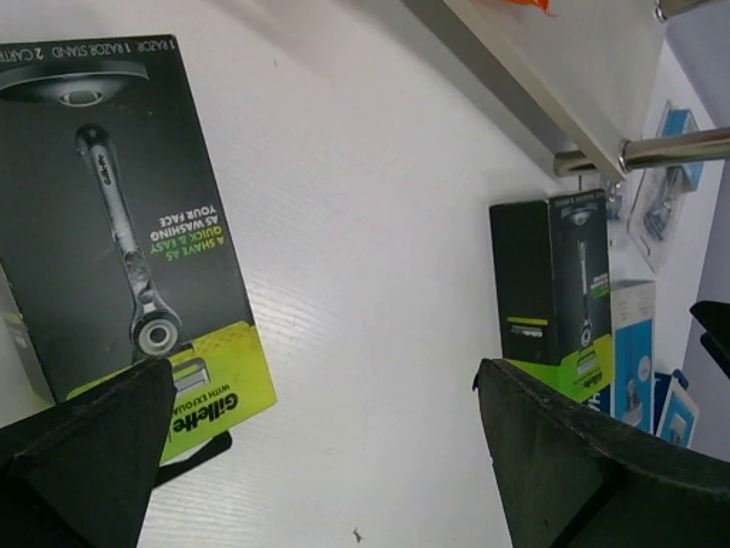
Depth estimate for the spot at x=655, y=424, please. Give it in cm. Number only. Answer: 64.5
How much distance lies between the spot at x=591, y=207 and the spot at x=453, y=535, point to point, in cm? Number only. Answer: 30.3
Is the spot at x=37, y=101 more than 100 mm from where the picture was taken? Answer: Yes
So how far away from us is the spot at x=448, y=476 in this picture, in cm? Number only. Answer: 45.4
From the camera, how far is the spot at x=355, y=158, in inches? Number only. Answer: 15.0
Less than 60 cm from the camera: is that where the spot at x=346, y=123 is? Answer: Yes
